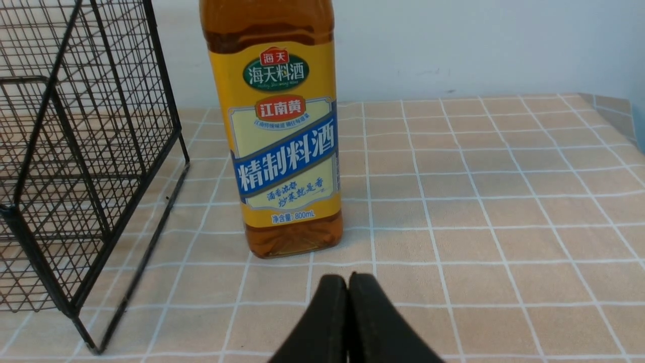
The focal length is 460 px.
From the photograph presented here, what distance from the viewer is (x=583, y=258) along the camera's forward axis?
0.321 meters

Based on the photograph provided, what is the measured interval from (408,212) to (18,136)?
494mm

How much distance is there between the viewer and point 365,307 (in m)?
0.095

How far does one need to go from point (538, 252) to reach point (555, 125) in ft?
0.640

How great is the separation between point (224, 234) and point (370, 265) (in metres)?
0.124

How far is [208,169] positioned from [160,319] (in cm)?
18.6

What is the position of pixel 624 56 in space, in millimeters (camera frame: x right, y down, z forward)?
(356, -162, 559)

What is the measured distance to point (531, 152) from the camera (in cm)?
43.4

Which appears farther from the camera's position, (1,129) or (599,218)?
(1,129)

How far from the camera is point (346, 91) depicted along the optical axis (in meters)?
0.589

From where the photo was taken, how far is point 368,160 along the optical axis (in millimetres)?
447

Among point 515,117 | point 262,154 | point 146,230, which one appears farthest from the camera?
point 515,117

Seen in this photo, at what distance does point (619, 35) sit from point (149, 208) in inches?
22.00

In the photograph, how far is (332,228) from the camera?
0.333 metres

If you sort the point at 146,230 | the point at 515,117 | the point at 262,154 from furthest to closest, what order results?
1. the point at 515,117
2. the point at 146,230
3. the point at 262,154

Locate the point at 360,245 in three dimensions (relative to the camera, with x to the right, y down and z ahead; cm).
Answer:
(2.1, 4.2, 34.9)

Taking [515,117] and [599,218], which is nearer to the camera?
[599,218]

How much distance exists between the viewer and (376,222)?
0.370m

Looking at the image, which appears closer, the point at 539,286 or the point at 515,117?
the point at 539,286

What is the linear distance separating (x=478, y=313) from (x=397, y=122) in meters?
0.262

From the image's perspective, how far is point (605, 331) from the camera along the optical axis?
272 millimetres

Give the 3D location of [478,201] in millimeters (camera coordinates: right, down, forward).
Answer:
(122, 10, 382)

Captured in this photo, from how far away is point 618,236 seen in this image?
335 millimetres
